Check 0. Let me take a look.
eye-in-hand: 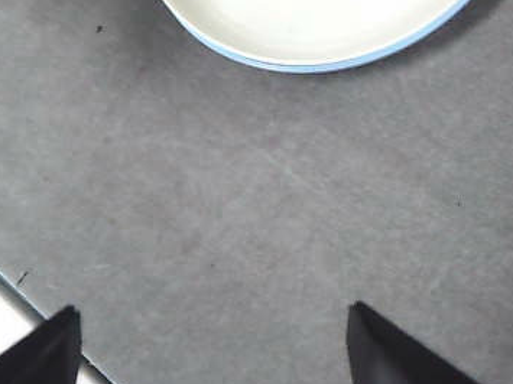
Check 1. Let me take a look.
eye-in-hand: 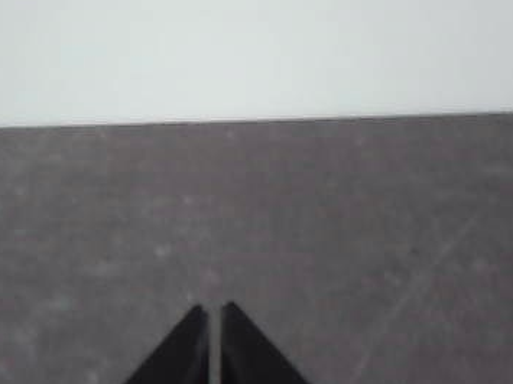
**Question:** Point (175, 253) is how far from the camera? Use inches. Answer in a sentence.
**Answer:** Point (175, 253) sits about 19.3 inches away.

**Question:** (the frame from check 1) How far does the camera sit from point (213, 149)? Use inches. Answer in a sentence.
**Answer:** The camera is 26.4 inches from point (213, 149).

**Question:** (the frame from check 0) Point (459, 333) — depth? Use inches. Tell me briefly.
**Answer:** About 12.1 inches.

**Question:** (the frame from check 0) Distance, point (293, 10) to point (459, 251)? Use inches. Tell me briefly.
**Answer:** Estimated: 6.1 inches.

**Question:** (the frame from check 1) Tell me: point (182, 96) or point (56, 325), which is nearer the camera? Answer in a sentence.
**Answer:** Point (56, 325) is in front.

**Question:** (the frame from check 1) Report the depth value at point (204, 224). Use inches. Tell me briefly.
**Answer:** 20.8 inches from the camera.

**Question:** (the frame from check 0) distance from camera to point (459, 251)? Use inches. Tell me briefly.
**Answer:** 12.4 inches or so.

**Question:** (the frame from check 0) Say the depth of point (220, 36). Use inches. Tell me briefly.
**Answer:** Roughly 14.0 inches from the viewpoint.

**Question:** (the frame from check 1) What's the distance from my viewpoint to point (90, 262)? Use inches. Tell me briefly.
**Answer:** Looks like 18.8 inches.

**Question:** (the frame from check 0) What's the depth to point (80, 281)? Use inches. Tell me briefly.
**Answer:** About 14.2 inches.

